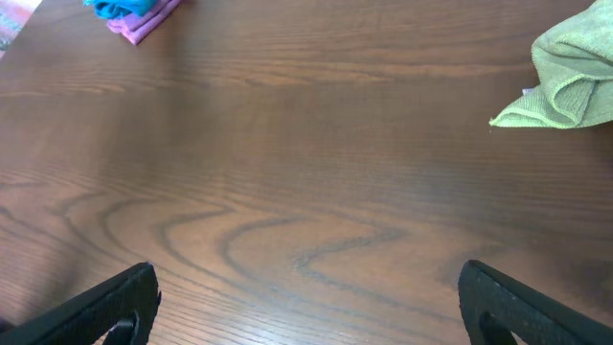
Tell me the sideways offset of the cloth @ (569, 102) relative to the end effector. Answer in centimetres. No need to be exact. Right by 23 cm
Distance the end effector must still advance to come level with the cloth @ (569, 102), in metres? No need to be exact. 0.20 m
